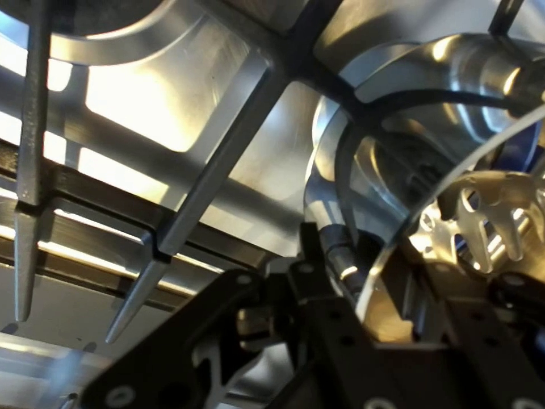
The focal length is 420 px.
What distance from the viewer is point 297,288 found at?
0.116 metres

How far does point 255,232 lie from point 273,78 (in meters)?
0.185

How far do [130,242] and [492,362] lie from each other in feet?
0.920

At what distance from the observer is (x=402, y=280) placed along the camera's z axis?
142 millimetres

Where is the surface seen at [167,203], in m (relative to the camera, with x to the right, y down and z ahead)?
(-0.080, -0.001, 0.316)

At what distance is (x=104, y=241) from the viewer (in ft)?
1.015

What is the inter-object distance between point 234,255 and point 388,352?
0.200 meters

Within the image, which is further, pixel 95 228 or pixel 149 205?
pixel 95 228

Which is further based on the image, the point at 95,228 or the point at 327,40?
the point at 95,228

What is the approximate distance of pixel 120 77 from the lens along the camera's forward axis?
0.855ft

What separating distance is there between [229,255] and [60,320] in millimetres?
138

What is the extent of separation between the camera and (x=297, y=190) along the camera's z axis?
0.352 metres

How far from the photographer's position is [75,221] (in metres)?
0.299

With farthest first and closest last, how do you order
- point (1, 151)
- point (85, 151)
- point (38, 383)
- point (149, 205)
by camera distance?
point (38, 383) → point (85, 151) → point (149, 205) → point (1, 151)

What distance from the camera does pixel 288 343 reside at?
125mm

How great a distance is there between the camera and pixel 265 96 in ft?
0.690

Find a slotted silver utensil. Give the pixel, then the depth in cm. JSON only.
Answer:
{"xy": [480, 221], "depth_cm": 20.5}

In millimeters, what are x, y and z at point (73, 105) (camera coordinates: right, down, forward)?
(-126, -62, 263)
